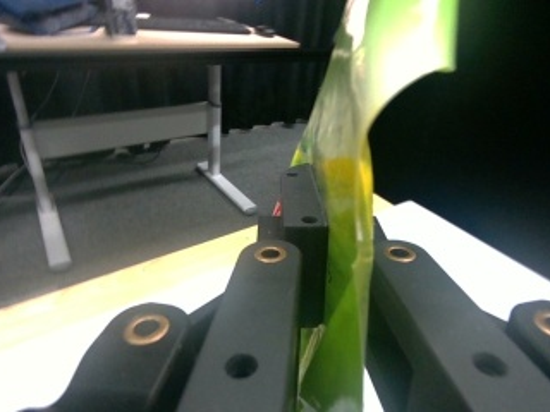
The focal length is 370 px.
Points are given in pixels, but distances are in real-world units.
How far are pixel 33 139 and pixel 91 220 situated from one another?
1.217ft

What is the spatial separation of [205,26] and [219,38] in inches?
6.19

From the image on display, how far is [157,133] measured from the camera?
171.3 centimetres

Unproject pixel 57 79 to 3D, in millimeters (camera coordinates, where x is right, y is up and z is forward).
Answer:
(-920, 536, 1608)

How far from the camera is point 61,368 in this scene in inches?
11.81

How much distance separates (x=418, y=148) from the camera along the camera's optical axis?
123.5 centimetres

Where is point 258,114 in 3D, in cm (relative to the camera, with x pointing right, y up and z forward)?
(-10.2, 59.2, 241.0)

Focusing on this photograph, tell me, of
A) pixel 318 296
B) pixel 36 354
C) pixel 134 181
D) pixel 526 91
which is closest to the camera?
pixel 318 296

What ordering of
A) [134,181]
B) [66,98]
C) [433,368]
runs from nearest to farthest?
[433,368], [66,98], [134,181]

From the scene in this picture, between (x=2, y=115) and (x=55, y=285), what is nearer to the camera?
(x=55, y=285)

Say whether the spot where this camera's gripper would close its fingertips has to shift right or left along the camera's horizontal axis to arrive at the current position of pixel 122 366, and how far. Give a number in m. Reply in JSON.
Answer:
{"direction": "left", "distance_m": 0.035}

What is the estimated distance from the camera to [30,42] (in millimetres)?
915

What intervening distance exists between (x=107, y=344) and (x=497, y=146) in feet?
3.758

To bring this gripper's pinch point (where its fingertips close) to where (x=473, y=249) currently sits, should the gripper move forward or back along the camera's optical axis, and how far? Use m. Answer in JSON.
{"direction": "forward", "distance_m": 0.377}

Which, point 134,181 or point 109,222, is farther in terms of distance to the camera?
point 134,181

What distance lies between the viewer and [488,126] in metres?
1.009

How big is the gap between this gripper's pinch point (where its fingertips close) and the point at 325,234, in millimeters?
27

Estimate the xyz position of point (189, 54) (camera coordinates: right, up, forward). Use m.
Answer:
(-0.230, 0.414, 1.022)

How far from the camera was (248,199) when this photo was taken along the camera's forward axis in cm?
173.9

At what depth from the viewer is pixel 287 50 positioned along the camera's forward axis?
1.184 meters

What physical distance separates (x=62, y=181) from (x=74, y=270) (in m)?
0.675

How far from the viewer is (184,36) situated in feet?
3.930

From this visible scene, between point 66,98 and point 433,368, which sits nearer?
point 433,368

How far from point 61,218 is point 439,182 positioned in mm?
1453

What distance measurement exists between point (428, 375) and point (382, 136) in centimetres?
140.9

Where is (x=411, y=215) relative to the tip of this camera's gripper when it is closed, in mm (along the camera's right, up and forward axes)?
(192, -7, 440)

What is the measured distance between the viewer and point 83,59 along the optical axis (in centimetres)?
88.2
